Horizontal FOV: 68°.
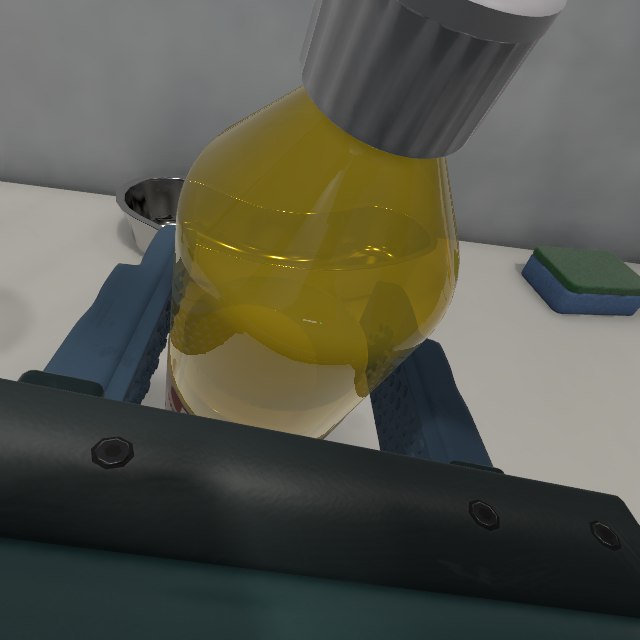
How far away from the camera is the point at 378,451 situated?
0.070m

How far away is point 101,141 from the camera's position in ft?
1.255

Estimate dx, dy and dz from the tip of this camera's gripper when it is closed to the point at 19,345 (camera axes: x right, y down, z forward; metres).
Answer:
(-0.158, 0.027, 0.115)

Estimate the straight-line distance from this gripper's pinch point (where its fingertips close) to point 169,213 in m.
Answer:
0.268

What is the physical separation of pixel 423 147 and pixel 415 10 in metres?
0.017

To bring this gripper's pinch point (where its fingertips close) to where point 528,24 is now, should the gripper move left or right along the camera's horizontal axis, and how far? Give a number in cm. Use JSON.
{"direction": "right", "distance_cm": 3.4}

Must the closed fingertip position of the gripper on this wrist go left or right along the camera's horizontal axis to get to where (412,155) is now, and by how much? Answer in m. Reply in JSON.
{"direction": "right", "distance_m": 0.025}

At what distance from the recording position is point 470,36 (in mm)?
50

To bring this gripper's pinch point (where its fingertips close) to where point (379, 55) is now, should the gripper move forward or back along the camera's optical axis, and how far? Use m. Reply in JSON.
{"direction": "back", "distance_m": 0.099}

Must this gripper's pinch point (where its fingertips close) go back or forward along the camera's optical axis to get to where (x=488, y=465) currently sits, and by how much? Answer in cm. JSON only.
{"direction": "back", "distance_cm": 5.7}

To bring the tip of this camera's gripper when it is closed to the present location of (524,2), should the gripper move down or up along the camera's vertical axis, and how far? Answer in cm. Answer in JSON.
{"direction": "up", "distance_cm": 2.1}

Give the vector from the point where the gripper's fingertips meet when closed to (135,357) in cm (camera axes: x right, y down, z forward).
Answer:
(-2.3, 1.9, -6.3)

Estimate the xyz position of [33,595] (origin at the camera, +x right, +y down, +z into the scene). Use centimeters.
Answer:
(-2.5, 2.4, 4.1)

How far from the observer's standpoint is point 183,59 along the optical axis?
1.154 feet

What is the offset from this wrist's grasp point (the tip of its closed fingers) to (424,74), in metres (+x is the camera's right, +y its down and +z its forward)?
(0.024, -0.016, -0.098)

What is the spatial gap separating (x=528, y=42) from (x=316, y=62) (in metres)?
0.025

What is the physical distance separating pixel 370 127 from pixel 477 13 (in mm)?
17

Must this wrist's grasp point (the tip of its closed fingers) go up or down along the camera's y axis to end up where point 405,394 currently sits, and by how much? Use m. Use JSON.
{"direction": "down", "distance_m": 0.030}

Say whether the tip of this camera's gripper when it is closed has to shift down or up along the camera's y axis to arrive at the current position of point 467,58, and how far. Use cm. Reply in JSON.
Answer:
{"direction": "up", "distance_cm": 1.7}

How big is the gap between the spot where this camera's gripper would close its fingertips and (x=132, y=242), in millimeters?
256
